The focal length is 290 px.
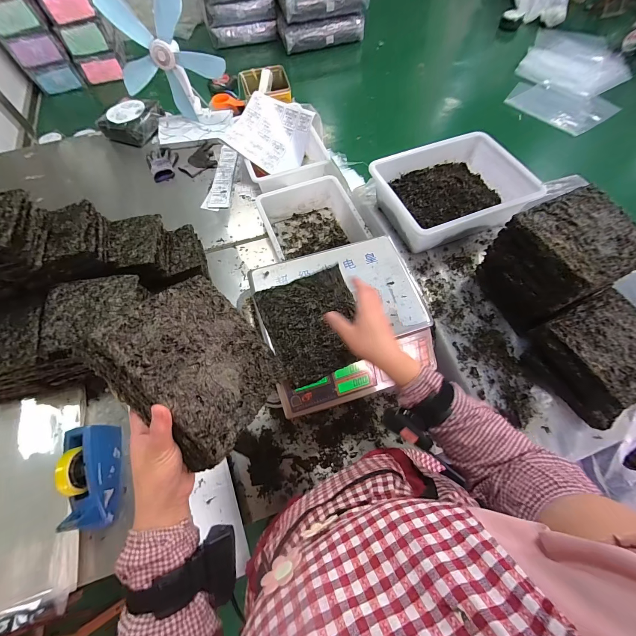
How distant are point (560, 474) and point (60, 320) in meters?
0.915

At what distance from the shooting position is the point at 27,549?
63.4 cm

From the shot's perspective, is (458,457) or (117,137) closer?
(458,457)

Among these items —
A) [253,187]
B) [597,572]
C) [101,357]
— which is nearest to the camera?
[597,572]

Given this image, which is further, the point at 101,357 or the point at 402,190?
the point at 402,190

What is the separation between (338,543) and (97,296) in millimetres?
736

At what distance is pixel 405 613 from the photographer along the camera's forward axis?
20.2cm

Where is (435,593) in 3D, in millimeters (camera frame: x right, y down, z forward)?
(81, 191, 204)

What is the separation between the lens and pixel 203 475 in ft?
2.078

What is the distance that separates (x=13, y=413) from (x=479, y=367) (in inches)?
43.46

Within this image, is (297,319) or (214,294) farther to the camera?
(297,319)

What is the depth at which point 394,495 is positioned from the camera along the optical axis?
1.270 feet

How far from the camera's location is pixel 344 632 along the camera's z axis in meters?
0.200

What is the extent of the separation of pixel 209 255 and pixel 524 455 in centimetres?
92.0

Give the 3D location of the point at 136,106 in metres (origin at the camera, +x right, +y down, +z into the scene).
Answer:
(-0.734, -0.855, 1.187)

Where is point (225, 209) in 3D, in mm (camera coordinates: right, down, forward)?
(-329, -387, 1041)

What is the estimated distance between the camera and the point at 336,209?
98.2cm

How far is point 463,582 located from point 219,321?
0.374 meters

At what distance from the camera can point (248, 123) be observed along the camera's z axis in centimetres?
108.1

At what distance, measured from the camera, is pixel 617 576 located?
0.603ft

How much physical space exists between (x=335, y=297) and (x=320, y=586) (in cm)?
42.0

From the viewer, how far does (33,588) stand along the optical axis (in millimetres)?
619

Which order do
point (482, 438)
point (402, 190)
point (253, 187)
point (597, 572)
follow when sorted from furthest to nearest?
point (253, 187)
point (402, 190)
point (482, 438)
point (597, 572)
